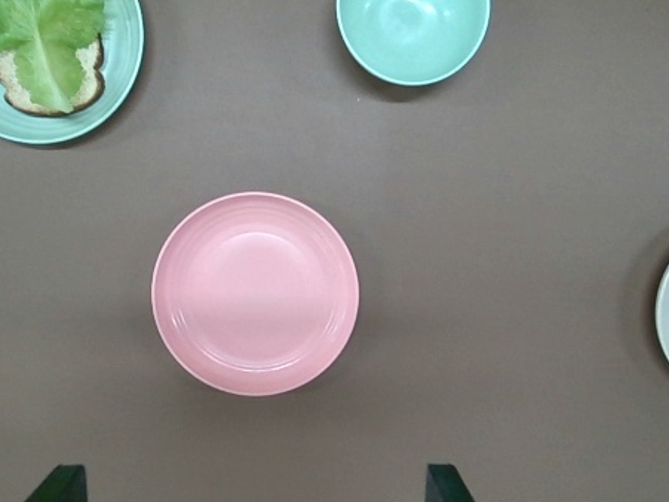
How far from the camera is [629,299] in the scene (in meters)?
0.61

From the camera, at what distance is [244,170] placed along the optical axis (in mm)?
558

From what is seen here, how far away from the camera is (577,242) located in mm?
595

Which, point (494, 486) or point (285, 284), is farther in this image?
point (494, 486)

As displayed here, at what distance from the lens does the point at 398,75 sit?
1.749ft

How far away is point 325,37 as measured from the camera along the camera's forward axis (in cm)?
55.2

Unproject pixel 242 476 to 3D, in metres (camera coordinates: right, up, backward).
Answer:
(-0.096, -0.234, -0.589)

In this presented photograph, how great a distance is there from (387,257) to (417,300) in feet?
0.18

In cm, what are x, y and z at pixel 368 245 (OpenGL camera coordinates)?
(3.3, 0.5, -57.7)

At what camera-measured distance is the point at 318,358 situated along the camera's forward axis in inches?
22.17

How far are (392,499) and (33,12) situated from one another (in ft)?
1.92

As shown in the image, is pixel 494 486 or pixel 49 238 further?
pixel 494 486

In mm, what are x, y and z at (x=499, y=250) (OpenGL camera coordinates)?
(164, 0, -589)

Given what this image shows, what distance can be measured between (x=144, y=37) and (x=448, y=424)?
1.605 feet

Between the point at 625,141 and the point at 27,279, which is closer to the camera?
the point at 27,279

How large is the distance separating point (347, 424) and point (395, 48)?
0.37 m

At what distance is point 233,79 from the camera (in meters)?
0.55

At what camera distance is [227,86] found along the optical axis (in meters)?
0.55

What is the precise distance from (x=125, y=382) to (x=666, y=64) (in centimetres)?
62.3

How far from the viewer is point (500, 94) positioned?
1.880 ft

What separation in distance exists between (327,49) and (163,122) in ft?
0.56
